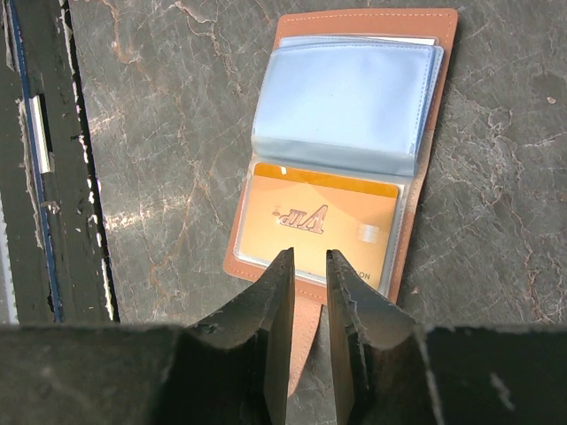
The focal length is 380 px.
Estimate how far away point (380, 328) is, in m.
0.075
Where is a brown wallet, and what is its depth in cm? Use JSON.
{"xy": [389, 22], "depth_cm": 19.4}
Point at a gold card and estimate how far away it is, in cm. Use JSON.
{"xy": [314, 212], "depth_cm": 20.5}
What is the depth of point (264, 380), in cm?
6.6
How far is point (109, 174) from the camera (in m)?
0.290
